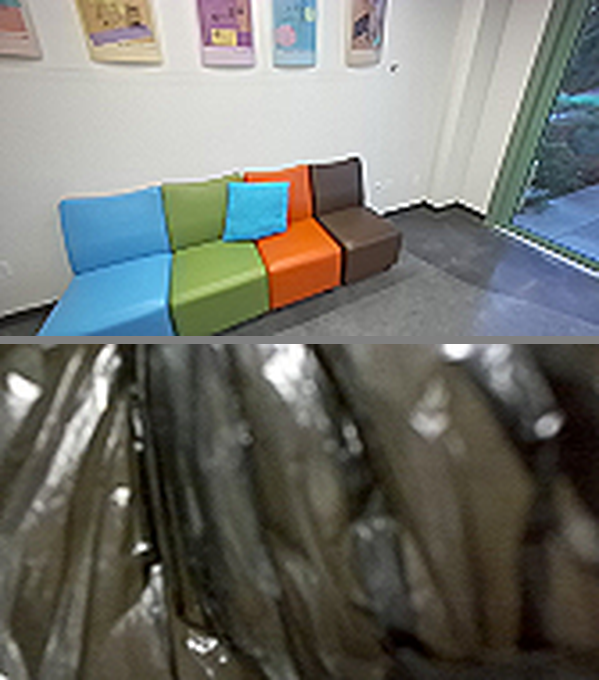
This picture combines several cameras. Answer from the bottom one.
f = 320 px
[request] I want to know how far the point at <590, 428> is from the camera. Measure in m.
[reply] 0.10
